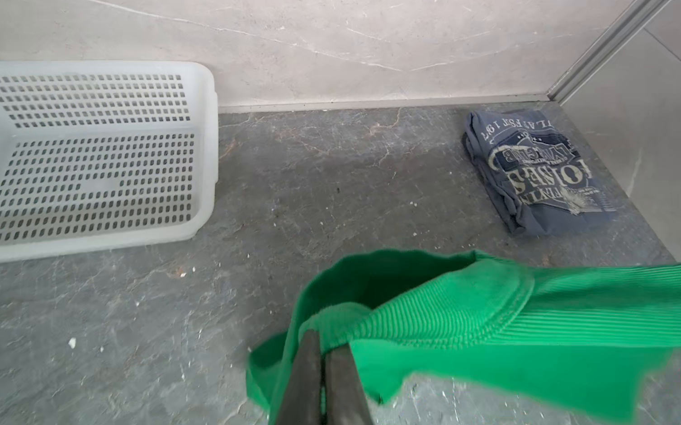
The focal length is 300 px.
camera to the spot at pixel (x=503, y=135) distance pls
Approximately 58.7 cm
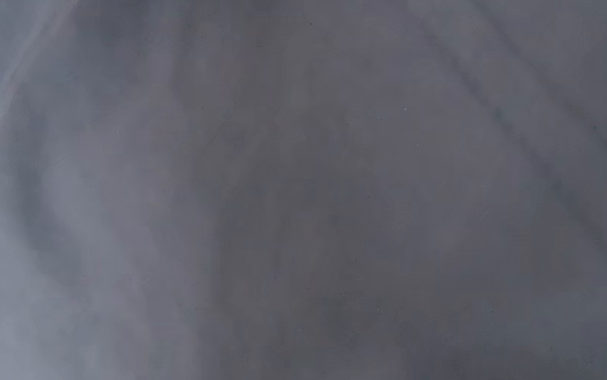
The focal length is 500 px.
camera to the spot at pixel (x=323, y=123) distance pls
Approximately 9.6 cm
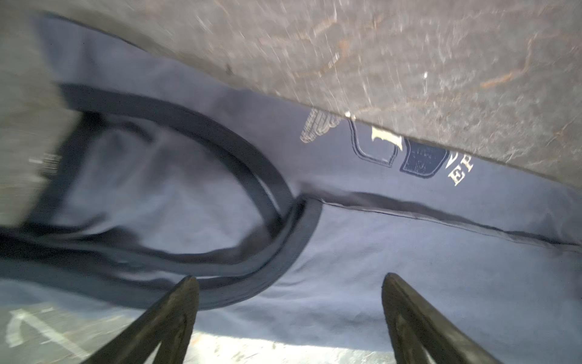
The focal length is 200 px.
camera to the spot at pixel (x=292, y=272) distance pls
Approximately 19.4 cm
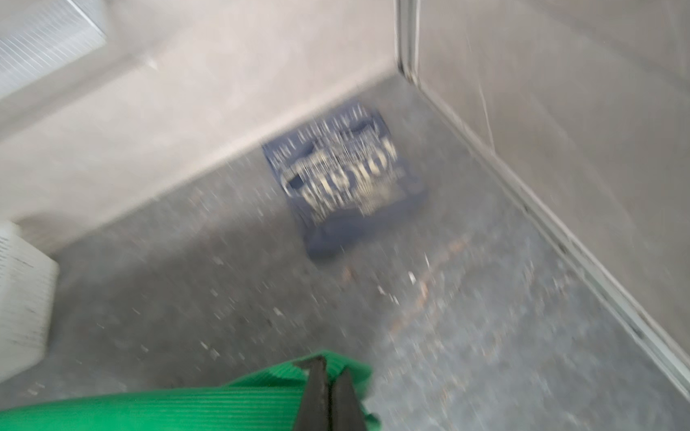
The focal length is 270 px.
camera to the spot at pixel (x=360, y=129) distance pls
Approximately 53.3 cm
